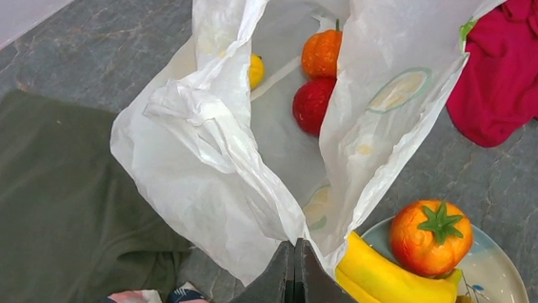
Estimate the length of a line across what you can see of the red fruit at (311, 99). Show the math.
Actual size: about 6.0 cm
Endpoints: (302, 128), (318, 78)
Size in the image = sqrt((318 - 302)^2 + (128 - 78)^2) = 52 px
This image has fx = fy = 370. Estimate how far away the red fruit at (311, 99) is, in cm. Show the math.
Distance = focal length * actual size / size in the image = 370 * 6.0 / 52 = 42.7 cm
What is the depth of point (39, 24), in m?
0.491
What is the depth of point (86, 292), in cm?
34.4
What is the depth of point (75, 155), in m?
0.407
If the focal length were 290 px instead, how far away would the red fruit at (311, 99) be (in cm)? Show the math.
Distance = focal length * actual size / size in the image = 290 * 6.0 / 52 = 33.5 cm
